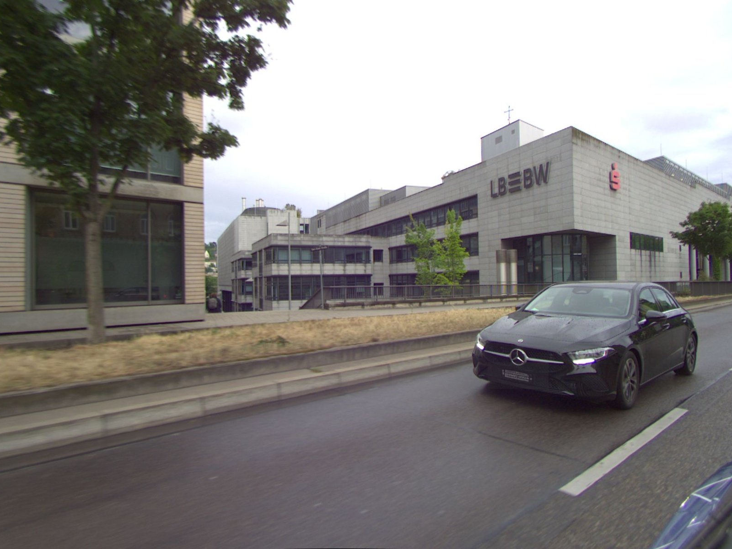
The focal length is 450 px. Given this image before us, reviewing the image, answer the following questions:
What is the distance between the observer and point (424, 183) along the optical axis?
64.1 meters

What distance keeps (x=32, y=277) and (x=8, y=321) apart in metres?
1.28

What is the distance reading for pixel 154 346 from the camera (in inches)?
288

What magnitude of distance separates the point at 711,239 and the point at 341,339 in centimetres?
4986

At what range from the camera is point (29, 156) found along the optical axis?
7.41 metres

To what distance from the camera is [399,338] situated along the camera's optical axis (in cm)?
761

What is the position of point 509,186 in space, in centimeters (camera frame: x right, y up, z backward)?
(1278, 753, -4117)

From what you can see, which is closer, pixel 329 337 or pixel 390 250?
pixel 329 337

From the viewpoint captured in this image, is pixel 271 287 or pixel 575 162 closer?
pixel 575 162

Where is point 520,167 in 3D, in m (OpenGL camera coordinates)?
(13.33, 8.90, -40.03)

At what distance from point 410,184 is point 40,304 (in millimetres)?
55386

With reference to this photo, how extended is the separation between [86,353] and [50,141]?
3.52 metres

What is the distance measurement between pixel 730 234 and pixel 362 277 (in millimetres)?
37827

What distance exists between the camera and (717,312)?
1880 centimetres

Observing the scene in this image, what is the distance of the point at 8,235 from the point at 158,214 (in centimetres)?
629

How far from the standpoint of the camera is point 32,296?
11686 millimetres

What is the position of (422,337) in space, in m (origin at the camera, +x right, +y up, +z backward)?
(0.98, -1.05, -7.98)

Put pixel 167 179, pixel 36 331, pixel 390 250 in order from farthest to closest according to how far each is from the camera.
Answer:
pixel 390 250, pixel 167 179, pixel 36 331

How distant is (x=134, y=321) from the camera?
13.1 metres

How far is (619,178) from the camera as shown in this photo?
4024 centimetres

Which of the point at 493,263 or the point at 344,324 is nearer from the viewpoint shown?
the point at 344,324

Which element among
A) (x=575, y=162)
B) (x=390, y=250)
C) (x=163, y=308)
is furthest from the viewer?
(x=390, y=250)

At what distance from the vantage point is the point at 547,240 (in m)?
39.1
